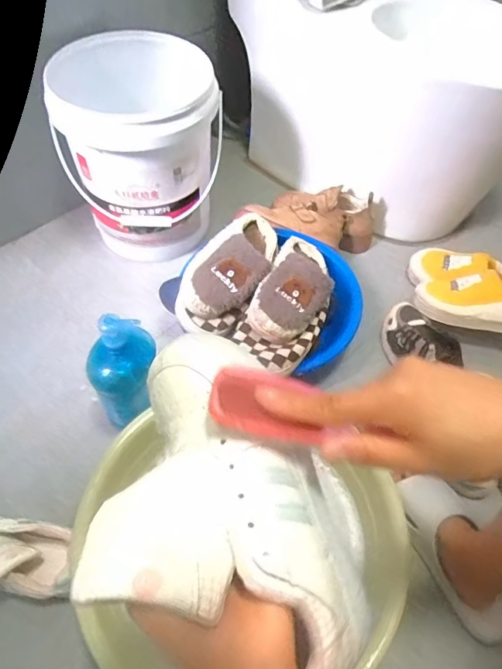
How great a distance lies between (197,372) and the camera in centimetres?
31.3

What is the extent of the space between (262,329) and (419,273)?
420mm

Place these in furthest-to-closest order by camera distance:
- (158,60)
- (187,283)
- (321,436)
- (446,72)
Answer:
1. (446,72)
2. (158,60)
3. (187,283)
4. (321,436)

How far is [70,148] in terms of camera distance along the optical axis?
0.82 meters

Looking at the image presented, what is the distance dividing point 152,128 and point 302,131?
0.47 metres

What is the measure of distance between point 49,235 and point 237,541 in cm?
98.1

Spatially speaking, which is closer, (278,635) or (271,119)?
(278,635)

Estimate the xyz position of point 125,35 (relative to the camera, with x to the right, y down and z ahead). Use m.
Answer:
(-0.239, -0.572, 0.884)

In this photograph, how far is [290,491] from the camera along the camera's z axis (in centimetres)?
29.3

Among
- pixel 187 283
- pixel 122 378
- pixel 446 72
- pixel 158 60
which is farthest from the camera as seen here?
pixel 446 72

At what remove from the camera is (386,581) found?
0.56 metres

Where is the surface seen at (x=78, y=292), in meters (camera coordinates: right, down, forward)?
(-0.360, -0.088, 0.966)

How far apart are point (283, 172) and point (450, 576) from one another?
0.95 meters

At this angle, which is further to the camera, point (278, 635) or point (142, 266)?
point (142, 266)

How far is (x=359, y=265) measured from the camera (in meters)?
1.04

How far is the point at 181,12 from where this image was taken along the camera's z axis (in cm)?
97.4

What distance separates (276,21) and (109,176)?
47.5 cm

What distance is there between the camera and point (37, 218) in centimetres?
132.1

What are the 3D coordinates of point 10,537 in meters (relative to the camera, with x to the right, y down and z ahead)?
(-0.335, 0.283, 0.644)

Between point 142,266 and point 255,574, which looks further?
point 142,266

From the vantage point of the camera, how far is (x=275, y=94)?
105.1 cm

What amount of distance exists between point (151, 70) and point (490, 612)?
1093mm

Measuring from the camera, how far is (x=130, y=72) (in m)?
0.93
